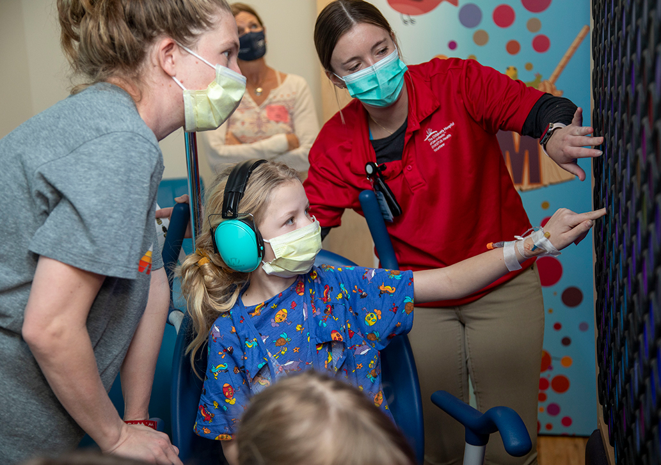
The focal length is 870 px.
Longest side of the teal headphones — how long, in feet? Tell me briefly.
At its longest, the teal headphones measure roughly 0.6 ft.
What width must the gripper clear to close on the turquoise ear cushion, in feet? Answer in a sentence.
The width across the turquoise ear cushion works out to 0.2 ft.
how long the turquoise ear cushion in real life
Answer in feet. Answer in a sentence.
The actual length of the turquoise ear cushion is close to 0.3 ft.
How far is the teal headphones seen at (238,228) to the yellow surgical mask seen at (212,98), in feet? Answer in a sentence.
The distance from the teal headphones seen at (238,228) to the yellow surgical mask seen at (212,98) is 0.8 ft.
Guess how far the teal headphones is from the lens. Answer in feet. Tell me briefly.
The teal headphones are at a depth of 4.7 ft.
